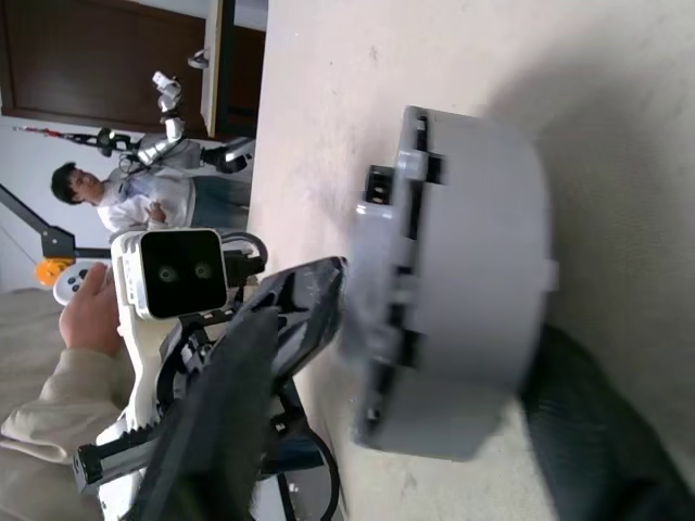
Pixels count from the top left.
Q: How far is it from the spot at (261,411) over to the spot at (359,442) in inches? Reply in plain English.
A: approx 1.0 inches
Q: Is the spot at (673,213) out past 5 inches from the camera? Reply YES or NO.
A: NO
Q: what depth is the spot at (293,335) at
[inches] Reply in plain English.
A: The camera is 4.9 inches from the spot at (293,335).
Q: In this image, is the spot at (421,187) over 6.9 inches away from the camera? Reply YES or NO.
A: NO
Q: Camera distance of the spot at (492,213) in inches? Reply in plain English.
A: 3.1 inches or so.
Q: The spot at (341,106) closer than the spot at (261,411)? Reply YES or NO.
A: NO
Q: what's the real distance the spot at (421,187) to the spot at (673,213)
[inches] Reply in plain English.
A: Roughly 2.0 inches.
